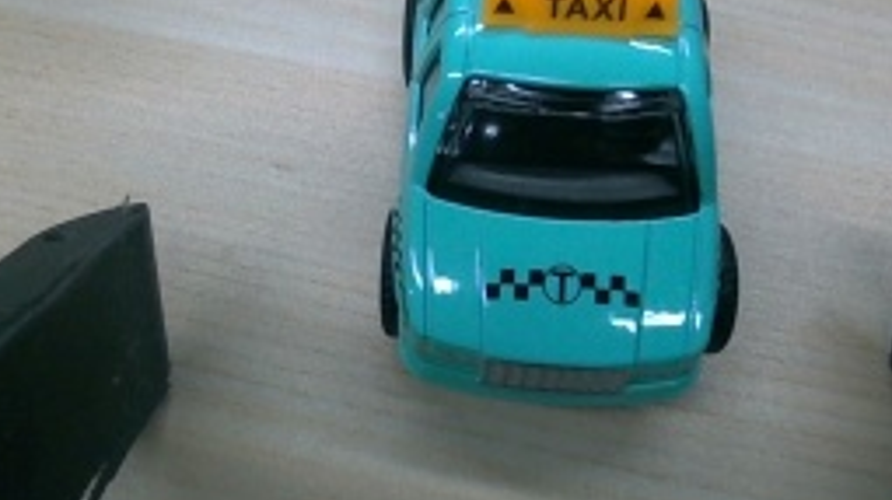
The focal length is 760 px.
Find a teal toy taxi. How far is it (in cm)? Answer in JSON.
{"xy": [557, 260], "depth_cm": 7.9}
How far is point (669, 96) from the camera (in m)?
0.080
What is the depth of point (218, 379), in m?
0.098
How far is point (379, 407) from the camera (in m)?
0.097
